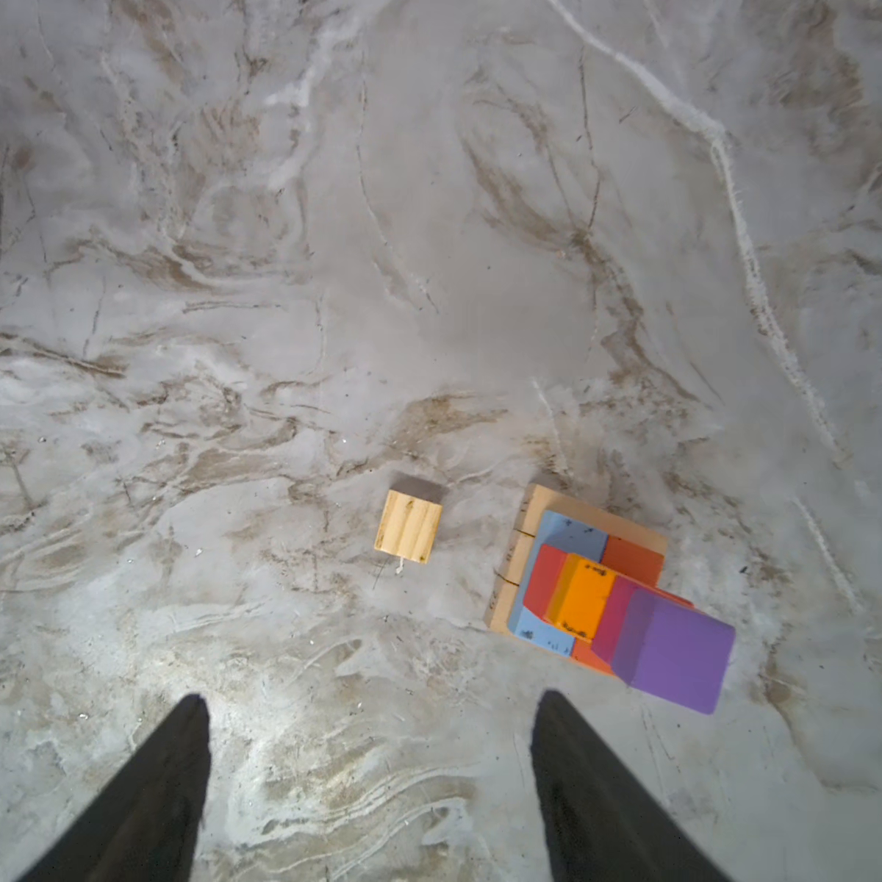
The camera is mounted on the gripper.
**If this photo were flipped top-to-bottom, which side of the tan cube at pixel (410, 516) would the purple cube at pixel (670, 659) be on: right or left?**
right

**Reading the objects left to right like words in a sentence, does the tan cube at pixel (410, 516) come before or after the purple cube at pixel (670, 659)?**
before

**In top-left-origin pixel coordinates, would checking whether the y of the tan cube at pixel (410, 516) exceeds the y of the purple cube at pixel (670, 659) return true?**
no

